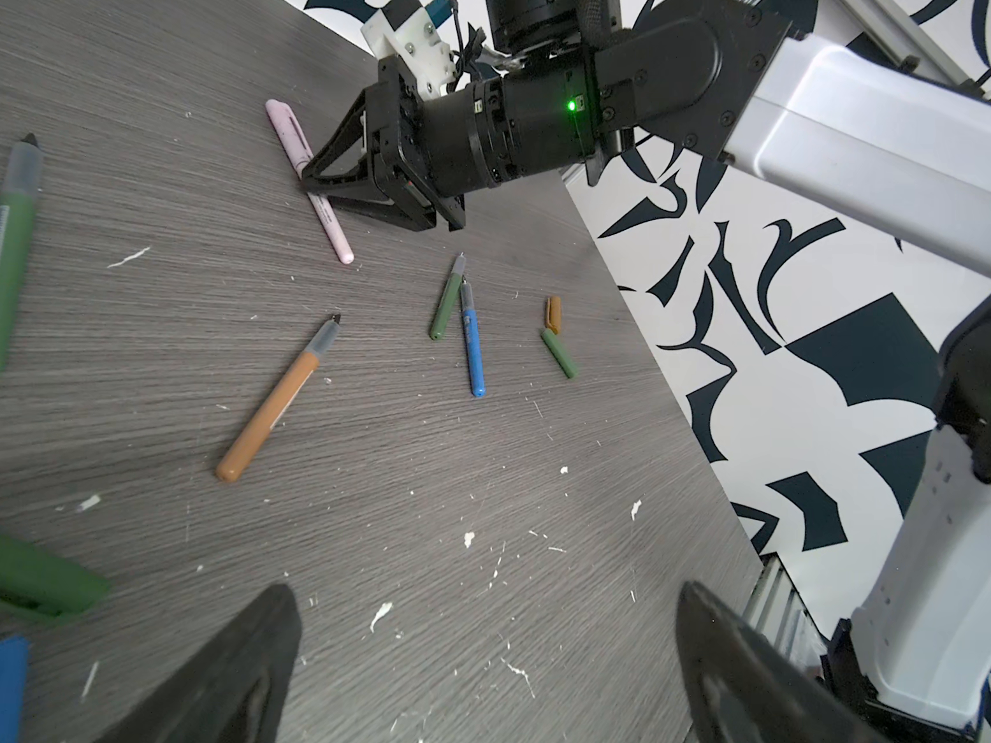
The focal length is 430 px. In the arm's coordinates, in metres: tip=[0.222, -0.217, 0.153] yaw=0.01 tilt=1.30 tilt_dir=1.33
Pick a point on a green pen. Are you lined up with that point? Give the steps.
Green pen: pixel (4, 266)
Where the gripper would land if lowered vertically: (250, 686)
Error right in the image ≈ -0.147 m
Error up in the image ≈ 0.119 m
Image right, in the arm's axes = (cos(yaw), sin(yaw)) = (cos(0.01), sin(0.01)) = (1.000, 0.010)
Image up, in the arm's axes = (-sin(yaw), cos(yaw)) = (-0.010, 1.000)
Move = error right · image right + error up · image up = -0.147 · (1.000, 0.010) + 0.119 · (-0.010, 1.000) = (-0.148, 0.118) m
Goal = tip + move = (0.222, -0.217) + (-0.148, 0.118) = (0.074, -0.099) m
Length of the move = √((-0.148)² + 0.118²) = 0.189 m
Lined up (within 0.02 m)? 0.189 ≥ 0.02, so no
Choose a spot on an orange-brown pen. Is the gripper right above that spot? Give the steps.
Orange-brown pen: pixel (255, 434)
Where the gripper would land if lowered vertically: (250, 686)
Error right in the image ≈ -0.035 m
Error up in the image ≈ 0.092 m
Image right, in the arm's axes = (cos(yaw), sin(yaw)) = (cos(0.01), sin(0.01)) = (1.000, 0.010)
Image up, in the arm's axes = (-sin(yaw), cos(yaw)) = (-0.010, 1.000)
Move = error right · image right + error up · image up = -0.035 · (1.000, 0.010) + 0.092 · (-0.010, 1.000) = (-0.036, 0.092) m
Goal = tip + move = (0.222, -0.217) + (-0.036, 0.092) = (0.186, -0.125) m
Length of the move = √((-0.036)² + 0.092²) = 0.099 m
Lined up (within 0.02 m)? 0.099 ≥ 0.02, so no
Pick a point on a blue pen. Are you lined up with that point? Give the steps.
Blue pen: pixel (467, 290)
Where the gripper would land if lowered vertically: (250, 686)
Error right in the image ≈ 0.092 m
Error up in the image ≈ 0.296 m
Image right, in the arm's axes = (cos(yaw), sin(yaw)) = (cos(0.01), sin(0.01)) = (1.000, 0.010)
Image up, in the arm's axes = (-sin(yaw), cos(yaw)) = (-0.010, 1.000)
Move = error right · image right + error up · image up = 0.092 · (1.000, 0.010) + 0.296 · (-0.010, 1.000) = (0.089, 0.297) m
Goal = tip + move = (0.222, -0.217) + (0.089, 0.297) = (0.311, 0.080) m
Length of the move = √(0.089² + 0.297²) = 0.310 m
Lined up (within 0.02 m)? 0.310 ≥ 0.02, so no
